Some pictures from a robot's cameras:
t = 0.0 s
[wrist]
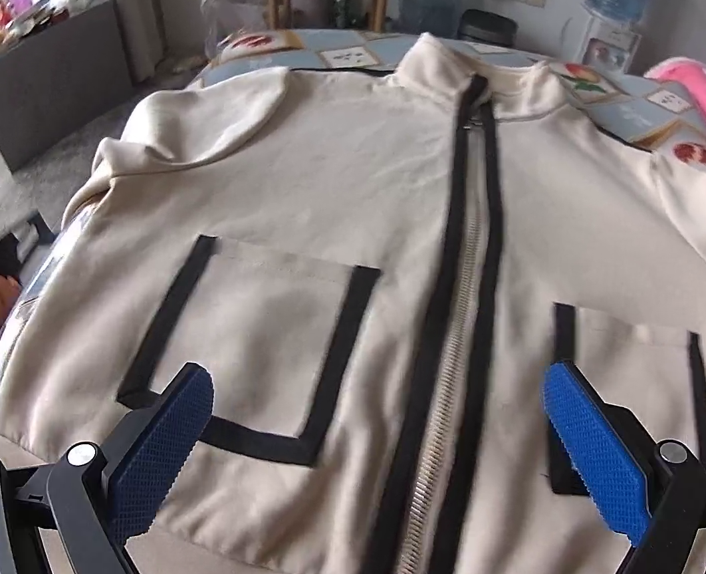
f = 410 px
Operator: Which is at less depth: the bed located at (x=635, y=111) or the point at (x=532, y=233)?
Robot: point at (x=532, y=233)
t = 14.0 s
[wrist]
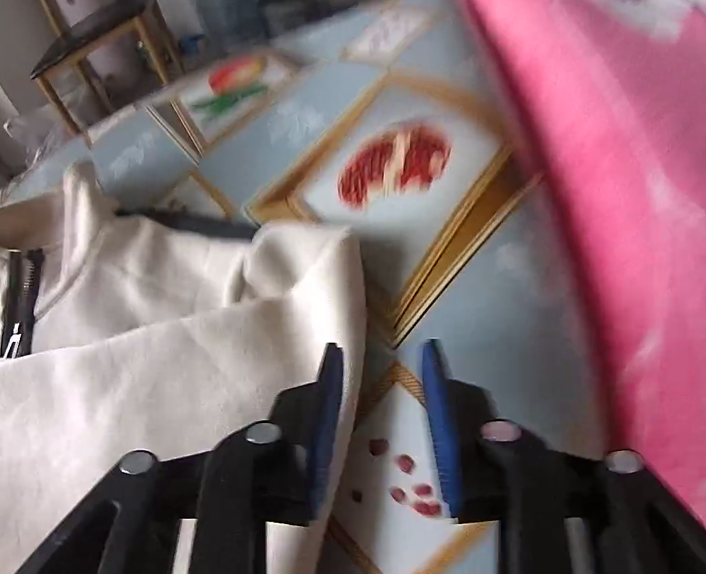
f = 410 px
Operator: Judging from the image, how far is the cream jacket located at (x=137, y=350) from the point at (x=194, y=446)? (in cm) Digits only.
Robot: 5.5
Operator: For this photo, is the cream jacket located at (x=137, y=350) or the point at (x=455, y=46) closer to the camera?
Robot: cream jacket located at (x=137, y=350)
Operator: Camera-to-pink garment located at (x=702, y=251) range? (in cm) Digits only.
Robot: 14.0
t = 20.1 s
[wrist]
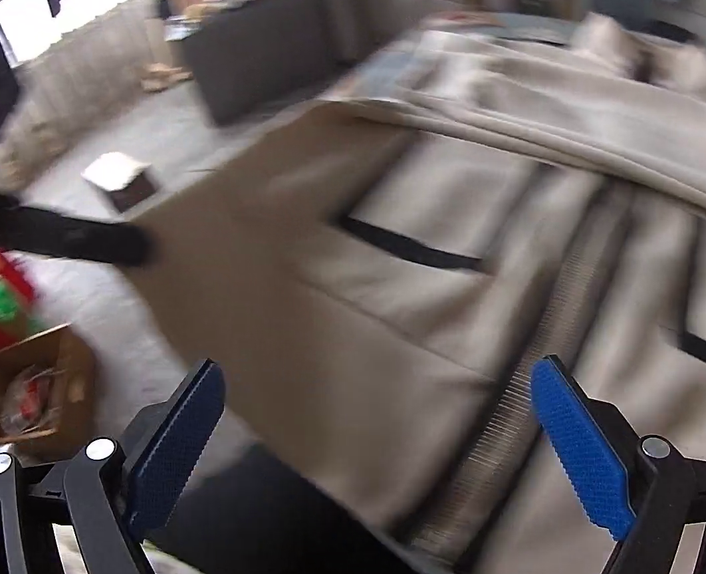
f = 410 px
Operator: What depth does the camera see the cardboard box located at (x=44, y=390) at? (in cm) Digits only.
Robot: 79.1
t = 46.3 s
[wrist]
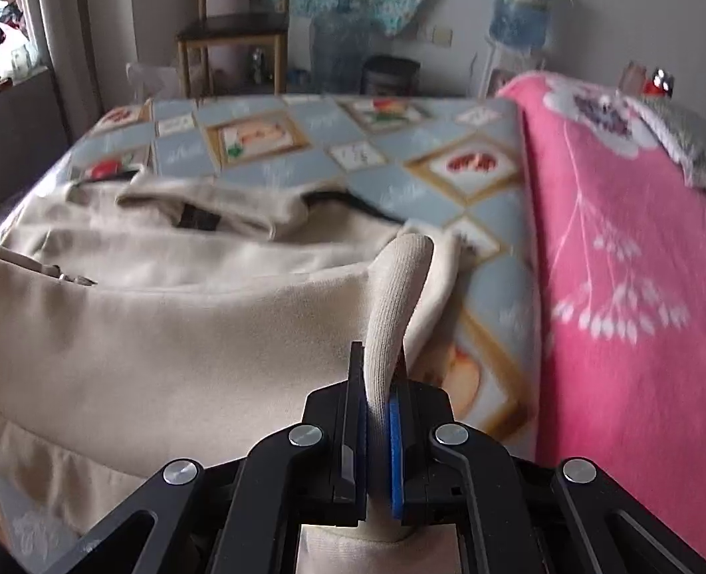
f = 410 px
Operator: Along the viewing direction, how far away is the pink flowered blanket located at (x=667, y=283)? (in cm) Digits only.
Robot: 32.8
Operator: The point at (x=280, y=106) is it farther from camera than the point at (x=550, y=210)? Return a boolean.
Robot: True
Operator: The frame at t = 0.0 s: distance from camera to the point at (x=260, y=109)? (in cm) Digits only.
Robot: 30.9
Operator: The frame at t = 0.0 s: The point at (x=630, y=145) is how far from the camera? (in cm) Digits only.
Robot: 33.5
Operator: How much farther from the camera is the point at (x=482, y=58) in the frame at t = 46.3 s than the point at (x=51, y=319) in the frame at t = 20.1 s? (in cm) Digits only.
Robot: 62.1
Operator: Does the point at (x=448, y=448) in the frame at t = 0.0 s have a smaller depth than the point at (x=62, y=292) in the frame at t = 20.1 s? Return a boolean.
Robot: True
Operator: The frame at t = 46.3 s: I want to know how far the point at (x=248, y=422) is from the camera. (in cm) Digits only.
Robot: 14.6
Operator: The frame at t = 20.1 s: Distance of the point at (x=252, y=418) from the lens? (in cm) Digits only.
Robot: 19.7
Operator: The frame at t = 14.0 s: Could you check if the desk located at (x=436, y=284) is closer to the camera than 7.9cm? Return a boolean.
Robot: False
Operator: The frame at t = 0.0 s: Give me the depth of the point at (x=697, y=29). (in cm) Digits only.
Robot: 109.9
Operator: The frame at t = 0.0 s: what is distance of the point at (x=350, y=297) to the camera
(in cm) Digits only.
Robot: 21.5
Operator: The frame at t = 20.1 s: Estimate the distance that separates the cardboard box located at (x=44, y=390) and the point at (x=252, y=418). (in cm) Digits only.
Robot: 96.2
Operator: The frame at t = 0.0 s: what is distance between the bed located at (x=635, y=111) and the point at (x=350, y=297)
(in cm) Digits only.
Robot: 48.9
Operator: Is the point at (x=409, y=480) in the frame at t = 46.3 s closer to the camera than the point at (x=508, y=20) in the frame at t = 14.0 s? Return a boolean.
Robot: True
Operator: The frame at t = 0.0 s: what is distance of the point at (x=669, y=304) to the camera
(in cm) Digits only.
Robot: 20.9
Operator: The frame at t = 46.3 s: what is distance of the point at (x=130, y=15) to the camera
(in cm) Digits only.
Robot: 121.9
